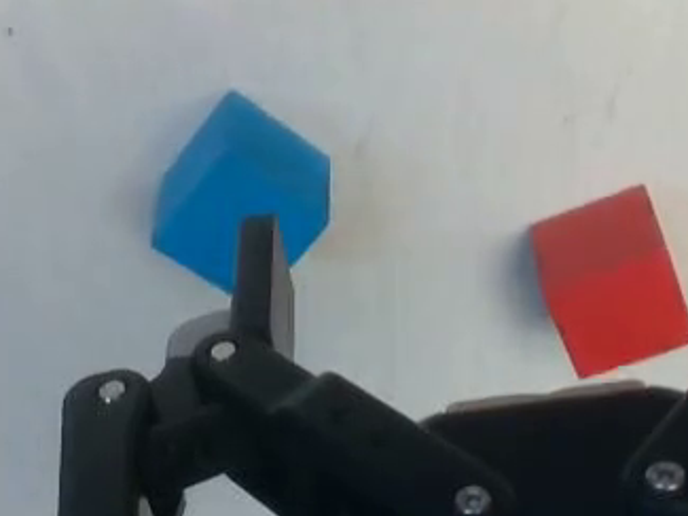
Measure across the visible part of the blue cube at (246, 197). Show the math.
Actual span ≈ 6.7 cm
Endpoints: (194, 271), (293, 133)
Span in pixels = √((293 − 194)² + (271 − 133)²) = 170 px
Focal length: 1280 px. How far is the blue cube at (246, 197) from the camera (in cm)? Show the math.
Distance = focal length × actual span / span in pixels = 1280 × 6.7 / 170 = 50.4 cm
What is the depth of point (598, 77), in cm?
49.4
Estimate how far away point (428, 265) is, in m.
0.549
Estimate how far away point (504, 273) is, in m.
0.552
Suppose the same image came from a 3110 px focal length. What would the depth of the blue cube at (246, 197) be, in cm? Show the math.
Distance = focal length × actual span / span in pixels = 3110 × 6.7 / 170 = 122.6 cm
